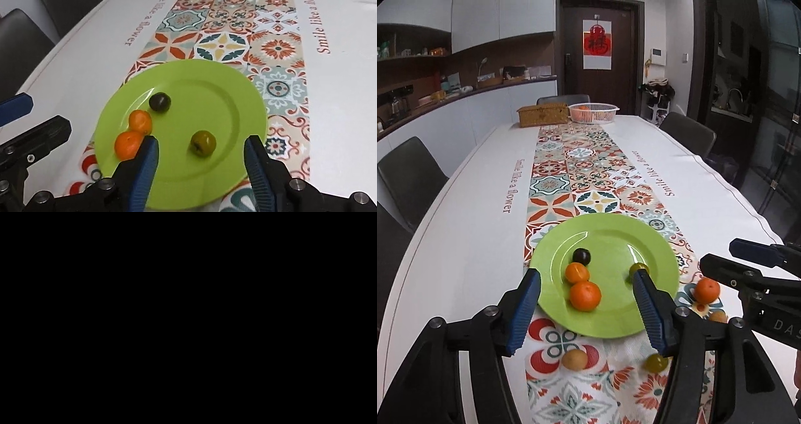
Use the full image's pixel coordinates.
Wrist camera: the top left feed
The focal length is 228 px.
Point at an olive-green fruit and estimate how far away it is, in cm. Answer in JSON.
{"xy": [202, 142], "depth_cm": 23.6}
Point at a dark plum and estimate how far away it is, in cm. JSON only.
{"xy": [160, 101], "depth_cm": 29.3}
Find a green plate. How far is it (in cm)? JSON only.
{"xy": [219, 92], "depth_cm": 30.7}
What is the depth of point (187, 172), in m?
0.237
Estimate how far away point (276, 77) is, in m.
0.324
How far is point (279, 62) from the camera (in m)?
0.345
